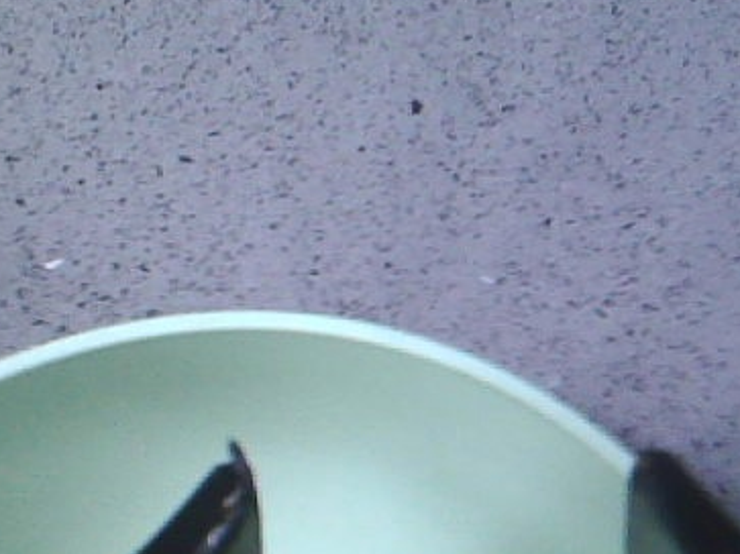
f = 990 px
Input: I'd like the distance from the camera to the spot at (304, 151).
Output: Approximately 0.298 metres.
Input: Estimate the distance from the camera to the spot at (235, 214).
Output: It's 0.289 metres away.
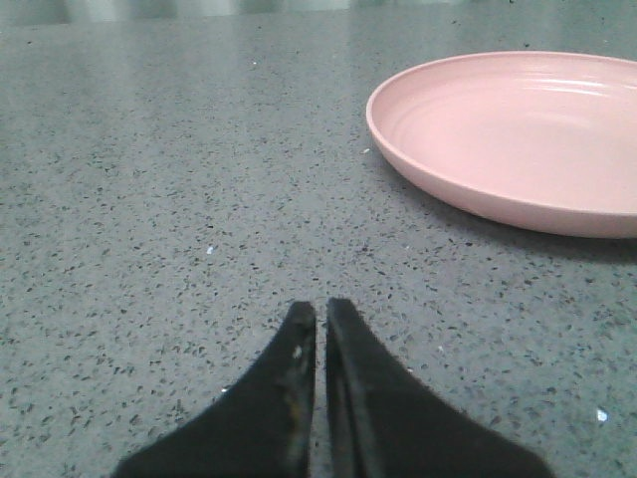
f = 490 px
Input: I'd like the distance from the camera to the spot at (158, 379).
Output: Approximately 0.164 metres.
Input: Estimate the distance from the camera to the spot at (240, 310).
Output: It's 0.189 metres away.
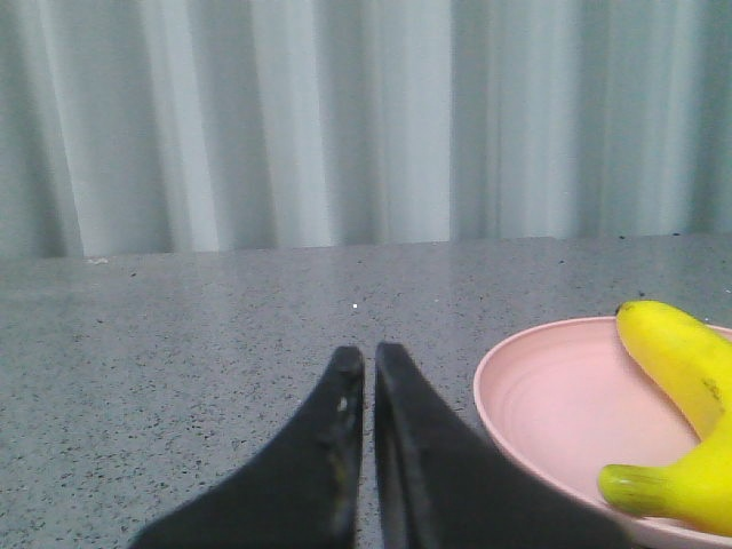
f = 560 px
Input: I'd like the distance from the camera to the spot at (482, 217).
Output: Approximately 0.720 metres.
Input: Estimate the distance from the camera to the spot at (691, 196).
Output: It's 0.675 metres away.
